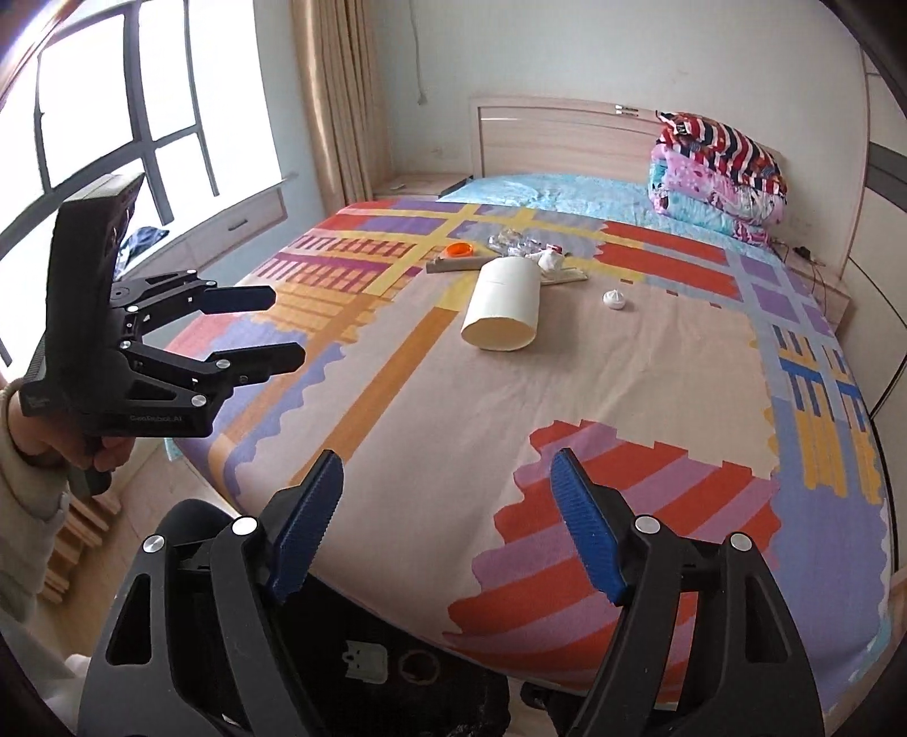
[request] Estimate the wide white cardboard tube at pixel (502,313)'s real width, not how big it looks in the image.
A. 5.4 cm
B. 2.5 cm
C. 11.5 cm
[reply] A.
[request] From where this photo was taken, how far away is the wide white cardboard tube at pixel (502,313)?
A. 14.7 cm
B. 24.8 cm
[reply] B.
